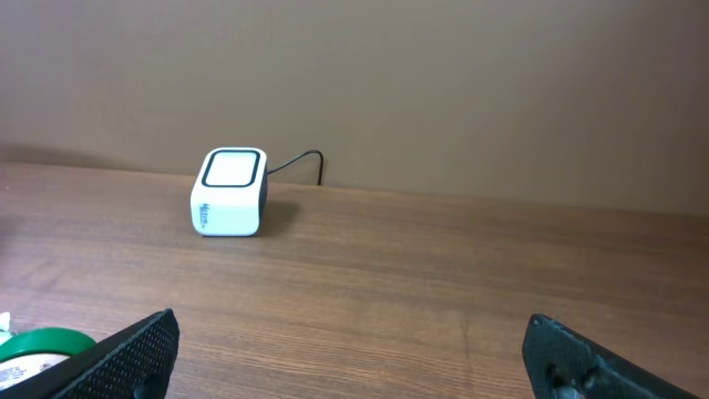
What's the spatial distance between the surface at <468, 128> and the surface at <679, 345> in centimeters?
36.5 centimeters
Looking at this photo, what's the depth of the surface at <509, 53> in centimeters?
51.6 centimeters
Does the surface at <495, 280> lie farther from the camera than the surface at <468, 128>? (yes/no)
no
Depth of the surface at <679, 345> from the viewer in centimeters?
33.9 centimeters
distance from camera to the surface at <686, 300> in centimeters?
39.5 centimeters
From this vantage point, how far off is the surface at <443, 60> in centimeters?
53.2 centimeters
